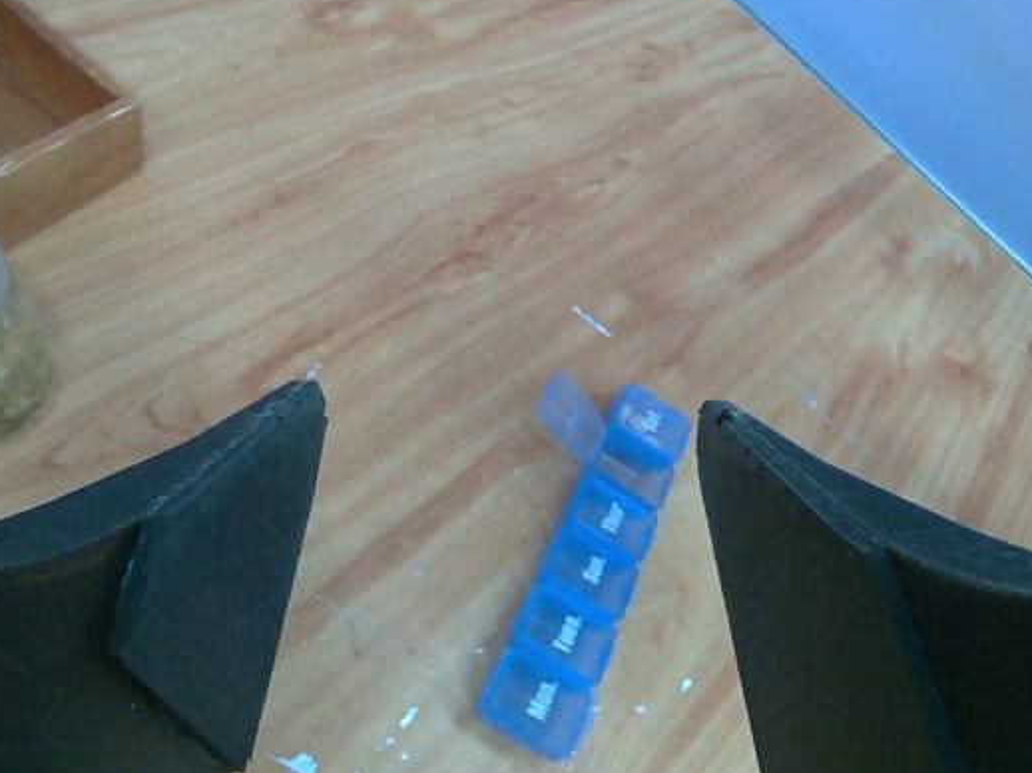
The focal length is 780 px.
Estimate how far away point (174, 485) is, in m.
0.092
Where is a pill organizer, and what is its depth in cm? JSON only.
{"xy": [540, 694], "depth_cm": 29.2}
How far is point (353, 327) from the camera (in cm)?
37.8
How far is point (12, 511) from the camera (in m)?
0.287
